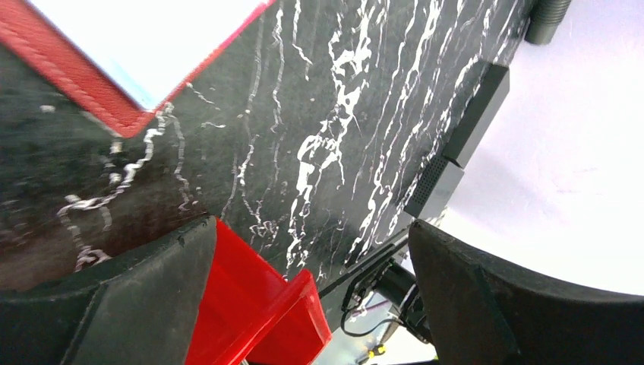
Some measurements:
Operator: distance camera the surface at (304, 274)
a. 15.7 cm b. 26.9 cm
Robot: a. 15.7 cm
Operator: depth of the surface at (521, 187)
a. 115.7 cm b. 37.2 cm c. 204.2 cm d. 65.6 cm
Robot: d. 65.6 cm
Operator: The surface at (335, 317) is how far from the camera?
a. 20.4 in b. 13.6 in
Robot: a. 20.4 in
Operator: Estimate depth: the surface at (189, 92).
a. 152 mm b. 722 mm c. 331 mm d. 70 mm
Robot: a. 152 mm
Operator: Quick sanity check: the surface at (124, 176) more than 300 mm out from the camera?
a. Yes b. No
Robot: b. No
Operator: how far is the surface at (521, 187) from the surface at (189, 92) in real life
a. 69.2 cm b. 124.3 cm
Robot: a. 69.2 cm
